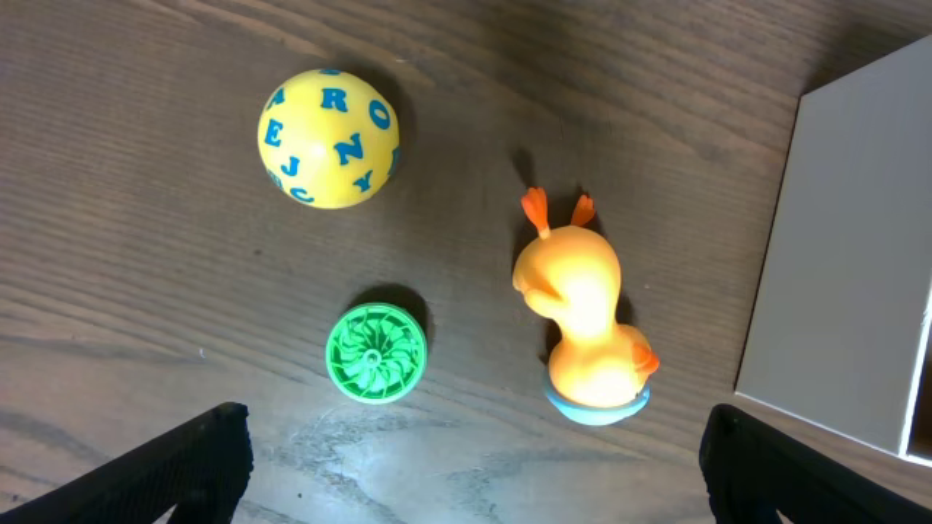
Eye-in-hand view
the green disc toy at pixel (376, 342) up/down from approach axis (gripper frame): 7.0 centimetres down.
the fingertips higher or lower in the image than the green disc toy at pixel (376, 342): Lower.
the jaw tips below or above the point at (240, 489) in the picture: Above.
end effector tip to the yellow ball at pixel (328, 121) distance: 15.4 centimetres.
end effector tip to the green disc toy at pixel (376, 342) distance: 15.2 centimetres.
